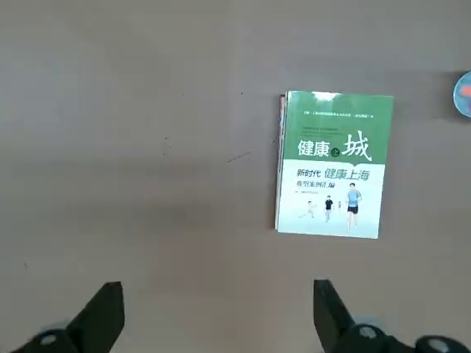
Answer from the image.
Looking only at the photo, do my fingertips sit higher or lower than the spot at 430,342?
higher

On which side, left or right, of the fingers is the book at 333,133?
right

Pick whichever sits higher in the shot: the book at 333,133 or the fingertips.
the book at 333,133

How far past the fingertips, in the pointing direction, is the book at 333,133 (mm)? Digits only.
389

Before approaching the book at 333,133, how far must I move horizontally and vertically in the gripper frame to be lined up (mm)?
right by 163, up by 68

